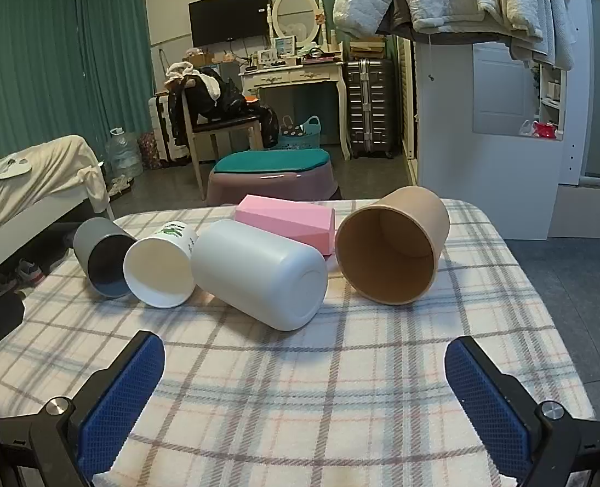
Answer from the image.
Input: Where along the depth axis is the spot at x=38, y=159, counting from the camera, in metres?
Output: Somewhere near 1.236 metres.
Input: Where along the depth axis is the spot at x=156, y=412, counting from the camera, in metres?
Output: Somewhere near 0.200 metres.
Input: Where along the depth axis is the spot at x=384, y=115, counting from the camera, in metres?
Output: Somewhere near 2.163 metres.
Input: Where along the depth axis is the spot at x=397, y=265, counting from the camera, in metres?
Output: Somewhere near 0.311 metres.
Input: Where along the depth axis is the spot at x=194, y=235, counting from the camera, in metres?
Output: Somewhere near 0.350 metres.
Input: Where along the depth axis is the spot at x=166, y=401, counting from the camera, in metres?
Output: Somewhere near 0.209 metres.
